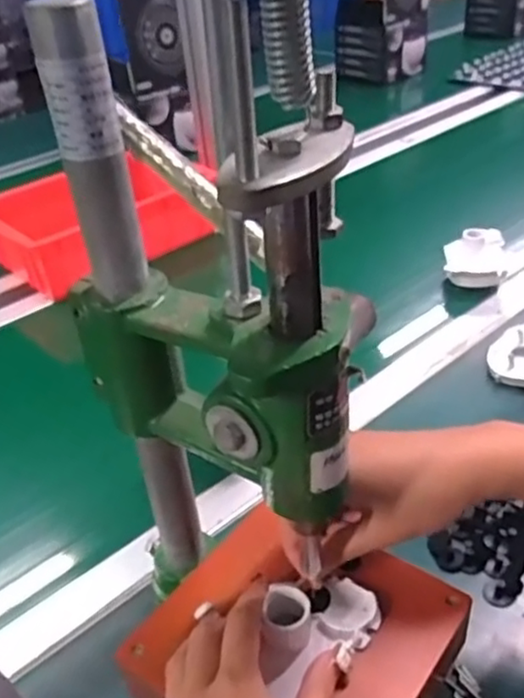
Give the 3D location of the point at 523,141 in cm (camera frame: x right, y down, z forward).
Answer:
(52.6, -41.8, 137.1)

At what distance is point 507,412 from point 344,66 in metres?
1.159

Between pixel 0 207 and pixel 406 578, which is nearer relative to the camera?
pixel 406 578

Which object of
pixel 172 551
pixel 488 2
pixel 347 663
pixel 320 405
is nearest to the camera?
pixel 320 405

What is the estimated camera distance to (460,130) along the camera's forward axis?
4.158ft

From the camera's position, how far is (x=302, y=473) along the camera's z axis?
30.4 cm

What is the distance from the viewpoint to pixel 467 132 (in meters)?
1.281

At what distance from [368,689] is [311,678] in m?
0.033

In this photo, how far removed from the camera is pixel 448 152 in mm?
1273

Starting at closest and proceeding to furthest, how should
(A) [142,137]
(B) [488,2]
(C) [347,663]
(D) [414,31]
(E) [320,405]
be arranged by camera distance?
(E) [320,405]
(C) [347,663]
(A) [142,137]
(D) [414,31]
(B) [488,2]

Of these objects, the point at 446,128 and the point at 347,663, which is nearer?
the point at 347,663

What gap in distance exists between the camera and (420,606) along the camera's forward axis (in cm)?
38.7

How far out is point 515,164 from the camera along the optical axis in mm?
1387

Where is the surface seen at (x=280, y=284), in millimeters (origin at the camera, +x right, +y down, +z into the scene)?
(7, -25, 261)

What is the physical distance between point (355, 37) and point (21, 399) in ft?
3.767

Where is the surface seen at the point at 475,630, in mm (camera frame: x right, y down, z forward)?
(144, 191, 450)

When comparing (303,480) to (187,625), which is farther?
(187,625)

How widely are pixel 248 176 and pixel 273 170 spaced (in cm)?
1.0

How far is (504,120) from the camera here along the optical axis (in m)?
1.343

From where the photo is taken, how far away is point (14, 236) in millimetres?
832

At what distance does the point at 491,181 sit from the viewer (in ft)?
4.468

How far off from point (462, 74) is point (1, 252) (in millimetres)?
1100

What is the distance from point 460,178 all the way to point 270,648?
3.763 ft
